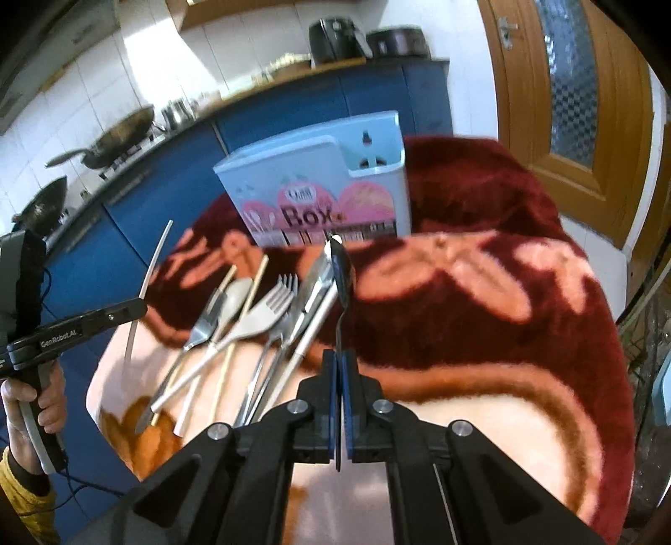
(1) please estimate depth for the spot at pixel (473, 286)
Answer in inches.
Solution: 6.9 in.
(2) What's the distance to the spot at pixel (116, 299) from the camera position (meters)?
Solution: It's 0.569 m away.
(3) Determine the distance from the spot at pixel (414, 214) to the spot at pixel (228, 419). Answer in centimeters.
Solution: approx 27.3 cm
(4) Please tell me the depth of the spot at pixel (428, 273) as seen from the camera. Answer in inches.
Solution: Roughly 7.7 in from the viewpoint.
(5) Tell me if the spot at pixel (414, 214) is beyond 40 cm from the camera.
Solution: No
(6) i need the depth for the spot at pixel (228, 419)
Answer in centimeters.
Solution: Its depth is about 15.7 cm.
